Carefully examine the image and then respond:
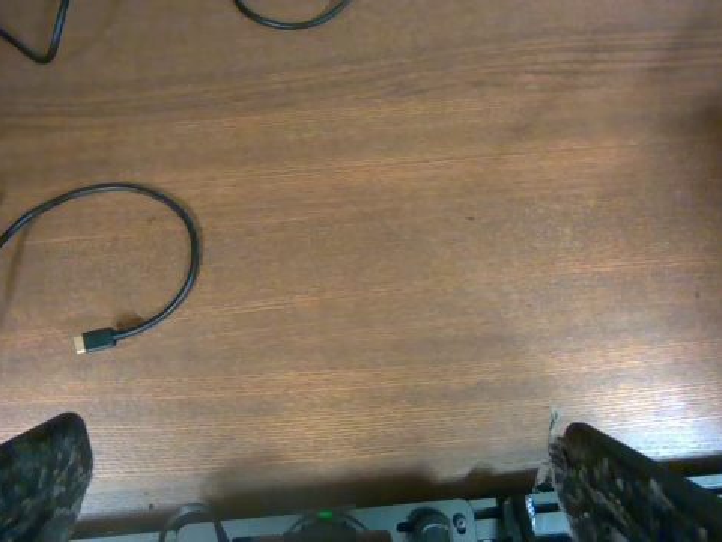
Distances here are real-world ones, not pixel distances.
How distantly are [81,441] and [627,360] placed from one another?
394 millimetres

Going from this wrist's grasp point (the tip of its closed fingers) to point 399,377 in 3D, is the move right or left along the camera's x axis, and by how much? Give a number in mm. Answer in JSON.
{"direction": "right", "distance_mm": 35}

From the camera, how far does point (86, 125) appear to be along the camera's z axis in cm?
40.0

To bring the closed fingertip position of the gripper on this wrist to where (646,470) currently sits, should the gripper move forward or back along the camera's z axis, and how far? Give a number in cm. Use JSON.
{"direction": "back", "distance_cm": 1.9}

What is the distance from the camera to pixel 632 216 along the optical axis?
40.9 centimetres

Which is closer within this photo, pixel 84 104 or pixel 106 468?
pixel 106 468

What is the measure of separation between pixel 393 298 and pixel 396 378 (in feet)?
0.200

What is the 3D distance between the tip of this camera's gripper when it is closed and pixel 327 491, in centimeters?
29.0

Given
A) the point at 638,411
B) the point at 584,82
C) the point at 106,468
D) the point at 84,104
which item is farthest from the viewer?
the point at 584,82

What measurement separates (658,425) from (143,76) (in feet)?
1.646

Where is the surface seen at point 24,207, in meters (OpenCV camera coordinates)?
(-0.276, -0.052, 0.383)

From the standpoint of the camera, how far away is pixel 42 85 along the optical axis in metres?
0.406

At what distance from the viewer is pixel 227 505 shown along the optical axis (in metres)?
0.349

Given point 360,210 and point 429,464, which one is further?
point 360,210

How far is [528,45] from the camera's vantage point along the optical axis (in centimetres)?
43.5

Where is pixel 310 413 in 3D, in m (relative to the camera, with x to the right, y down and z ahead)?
(-0.038, 0.107, 0.365)

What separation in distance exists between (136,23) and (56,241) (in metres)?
0.207

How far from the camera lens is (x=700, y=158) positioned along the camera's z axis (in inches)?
16.59

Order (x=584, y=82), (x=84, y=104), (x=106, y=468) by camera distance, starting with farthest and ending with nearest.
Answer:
(x=584, y=82) > (x=84, y=104) > (x=106, y=468)

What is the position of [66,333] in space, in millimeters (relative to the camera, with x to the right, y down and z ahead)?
(-229, 49, 366)

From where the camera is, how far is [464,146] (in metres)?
0.413

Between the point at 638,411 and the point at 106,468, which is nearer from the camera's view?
the point at 106,468

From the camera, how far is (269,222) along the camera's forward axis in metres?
0.392

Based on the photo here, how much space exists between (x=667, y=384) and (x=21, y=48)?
602mm

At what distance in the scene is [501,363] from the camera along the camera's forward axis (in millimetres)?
380

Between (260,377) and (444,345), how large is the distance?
142mm

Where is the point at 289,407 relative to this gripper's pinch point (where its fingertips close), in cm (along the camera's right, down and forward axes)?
(-4.8, 6.8, 27.0)
